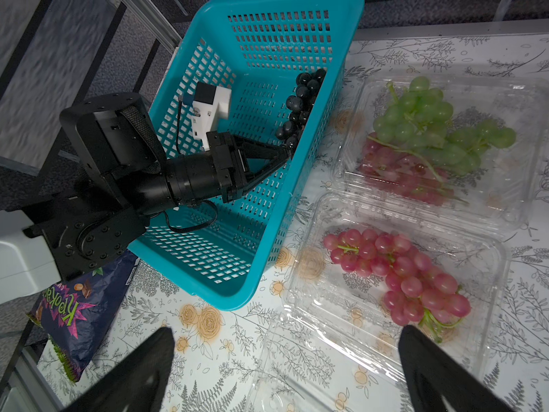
Relative to the camera, is the basket seen at <236, 221> farther off than the surface at <236, 265>? Answer yes or no.
Answer:
Yes.
distance camera the surface at <258, 342>
Answer in mm.
Answer:
305 mm.
How much distance lies between the surface at <379, 210> and the basket seen at <236, 221>, point to point? Answer in mm.
Answer:
209 mm.
Please compute the straight-line distance between the surface at <317, 155> and the surface at <177, 109>. Answer in mm.
Answer:
230 mm.
